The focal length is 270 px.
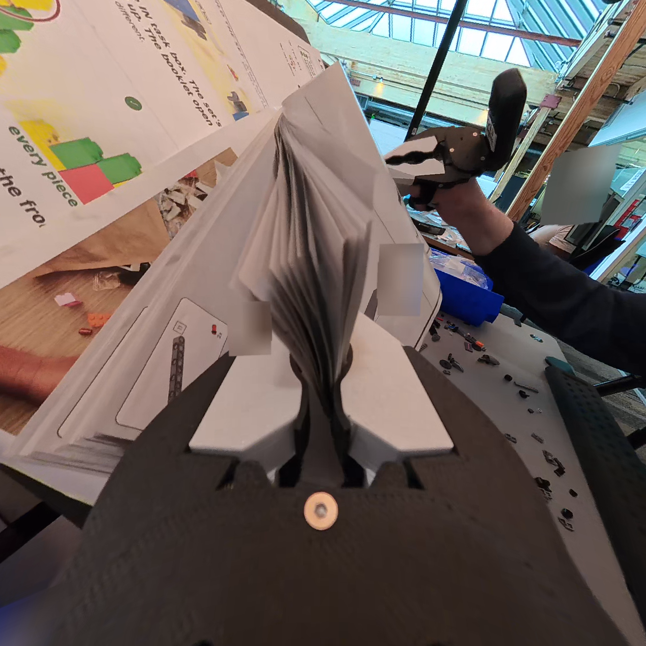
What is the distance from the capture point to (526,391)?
1.768ft

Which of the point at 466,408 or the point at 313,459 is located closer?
the point at 466,408

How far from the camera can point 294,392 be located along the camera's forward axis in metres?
0.078

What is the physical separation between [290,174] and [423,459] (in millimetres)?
82

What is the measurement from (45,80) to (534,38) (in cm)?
792.7

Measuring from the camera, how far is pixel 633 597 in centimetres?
28.0

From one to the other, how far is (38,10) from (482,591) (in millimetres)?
222

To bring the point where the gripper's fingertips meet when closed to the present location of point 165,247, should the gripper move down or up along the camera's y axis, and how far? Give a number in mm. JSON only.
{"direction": "up", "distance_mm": 18}

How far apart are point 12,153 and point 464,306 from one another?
782mm

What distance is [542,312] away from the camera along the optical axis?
19.14 inches

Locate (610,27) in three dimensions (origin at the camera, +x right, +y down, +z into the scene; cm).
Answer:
(375.9, -386.9, 354.8)

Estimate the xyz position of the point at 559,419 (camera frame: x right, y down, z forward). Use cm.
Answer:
(43.0, 17.5, 49.3)

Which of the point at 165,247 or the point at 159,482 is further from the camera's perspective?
the point at 165,247

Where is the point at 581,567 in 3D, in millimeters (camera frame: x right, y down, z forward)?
(279, 264, 292)

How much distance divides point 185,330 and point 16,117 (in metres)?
0.093

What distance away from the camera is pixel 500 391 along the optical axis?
0.514m

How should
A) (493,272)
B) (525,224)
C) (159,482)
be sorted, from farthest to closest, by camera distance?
1. (525,224)
2. (493,272)
3. (159,482)

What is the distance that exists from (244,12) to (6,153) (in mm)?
239

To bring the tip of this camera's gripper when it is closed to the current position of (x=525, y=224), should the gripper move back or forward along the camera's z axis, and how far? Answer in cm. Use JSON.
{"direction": "forward", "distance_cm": 356.0}

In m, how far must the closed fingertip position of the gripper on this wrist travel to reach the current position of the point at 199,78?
0.147

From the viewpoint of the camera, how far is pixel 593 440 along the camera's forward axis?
439 mm

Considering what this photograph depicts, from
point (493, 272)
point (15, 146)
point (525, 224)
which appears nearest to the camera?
point (15, 146)

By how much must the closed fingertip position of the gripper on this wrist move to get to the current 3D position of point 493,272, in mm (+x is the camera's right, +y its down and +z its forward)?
(320, -81, 359)

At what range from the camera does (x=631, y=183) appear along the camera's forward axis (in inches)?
155.16

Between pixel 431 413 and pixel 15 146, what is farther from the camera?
pixel 15 146

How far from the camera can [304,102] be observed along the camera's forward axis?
0.116 meters

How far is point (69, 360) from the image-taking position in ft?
0.316
